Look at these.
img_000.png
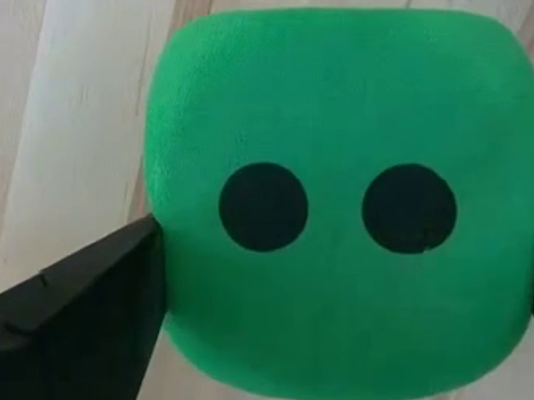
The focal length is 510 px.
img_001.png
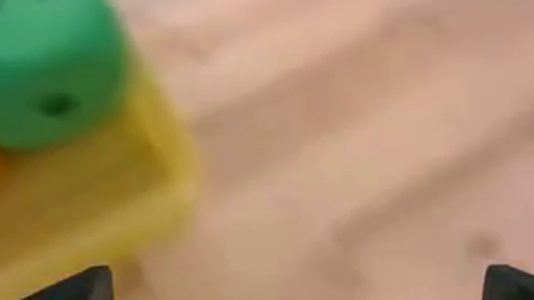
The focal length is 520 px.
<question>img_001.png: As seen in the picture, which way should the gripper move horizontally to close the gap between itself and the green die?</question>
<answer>left</answer>
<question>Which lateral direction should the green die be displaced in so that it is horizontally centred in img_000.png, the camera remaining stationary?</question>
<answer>left</answer>
